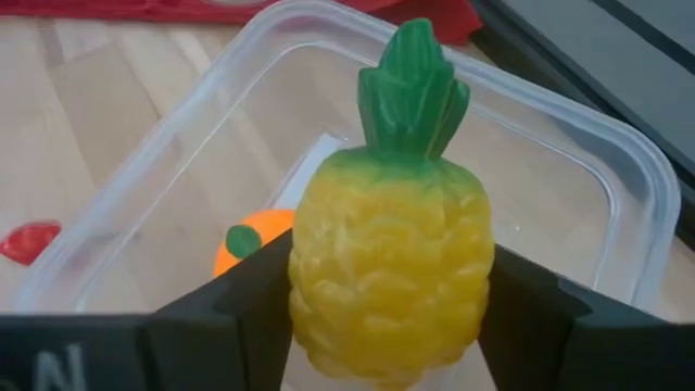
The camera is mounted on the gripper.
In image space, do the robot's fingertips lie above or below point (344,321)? above
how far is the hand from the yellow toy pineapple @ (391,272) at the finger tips 4.1 cm
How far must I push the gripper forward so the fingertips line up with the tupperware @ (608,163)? 3.0 cm
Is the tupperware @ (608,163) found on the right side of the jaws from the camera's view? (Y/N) Y
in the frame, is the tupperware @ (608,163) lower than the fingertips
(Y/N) N
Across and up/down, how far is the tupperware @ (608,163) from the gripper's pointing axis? right by 8.7 cm, up by 2.0 cm
